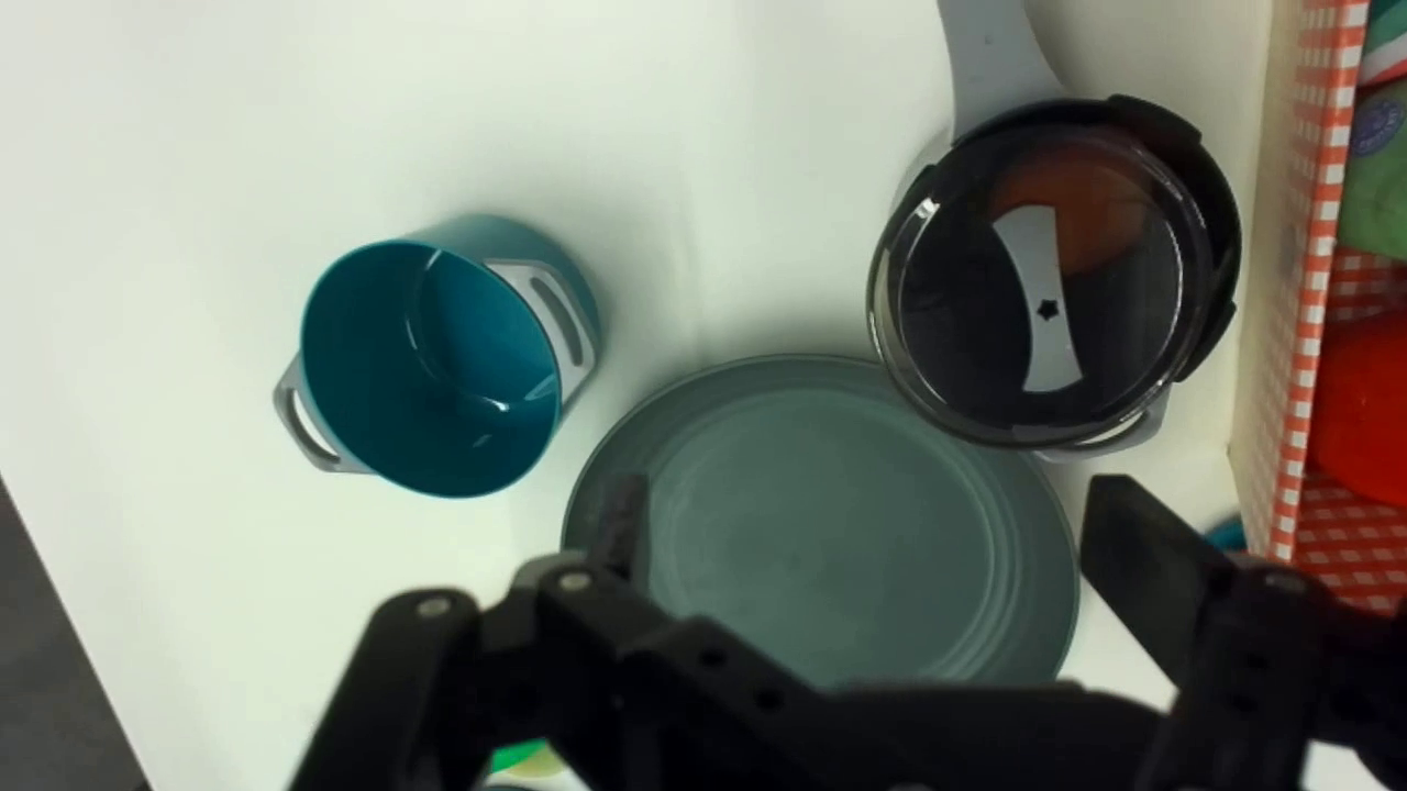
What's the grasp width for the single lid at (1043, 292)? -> ~4.4 inches.
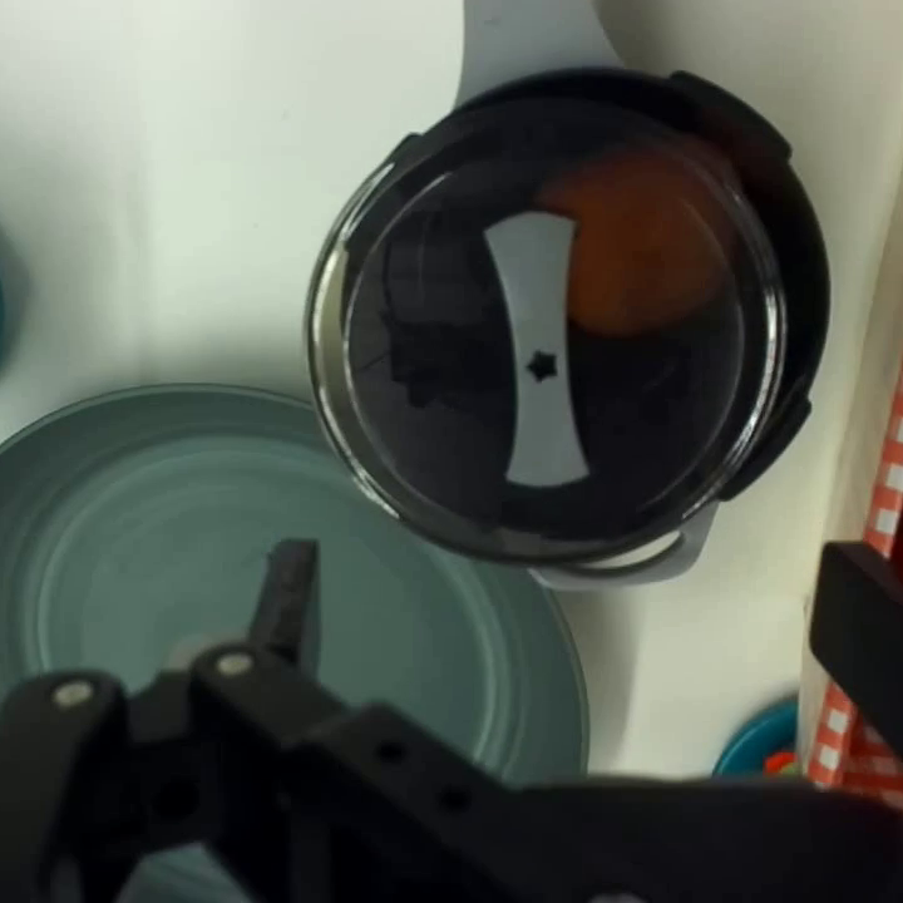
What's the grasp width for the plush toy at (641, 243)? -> ~1.4 inches.
